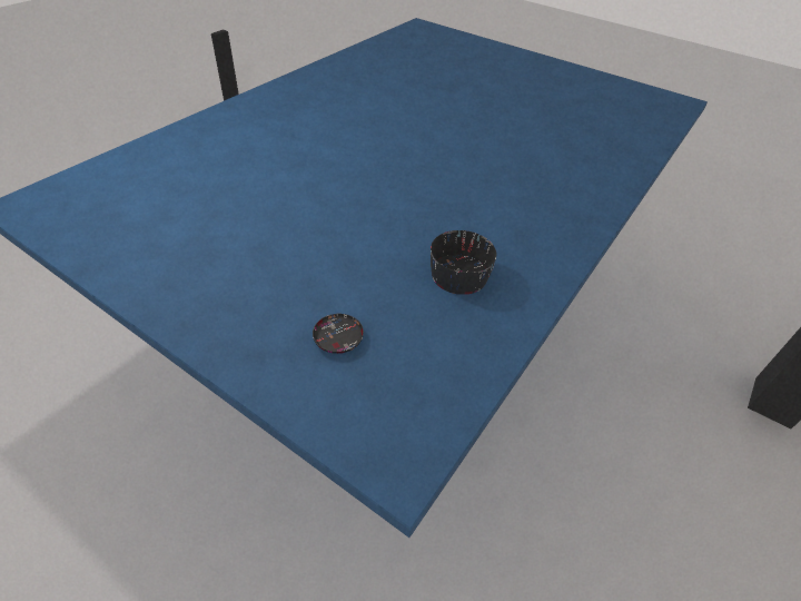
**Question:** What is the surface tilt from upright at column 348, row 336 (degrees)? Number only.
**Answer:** 90

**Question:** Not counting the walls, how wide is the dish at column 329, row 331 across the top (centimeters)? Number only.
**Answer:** 8.3

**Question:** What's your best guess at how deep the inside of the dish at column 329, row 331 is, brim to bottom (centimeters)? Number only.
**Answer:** 1.1

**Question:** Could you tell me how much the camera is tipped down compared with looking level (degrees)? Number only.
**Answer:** 45

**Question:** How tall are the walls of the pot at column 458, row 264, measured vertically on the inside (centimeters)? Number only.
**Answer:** 5.6

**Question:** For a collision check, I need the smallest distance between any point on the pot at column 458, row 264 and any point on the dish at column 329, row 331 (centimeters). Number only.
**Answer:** 17.7

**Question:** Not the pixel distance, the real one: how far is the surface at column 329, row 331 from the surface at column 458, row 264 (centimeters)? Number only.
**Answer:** 29.9

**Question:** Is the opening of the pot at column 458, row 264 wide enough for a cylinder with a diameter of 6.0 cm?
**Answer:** yes

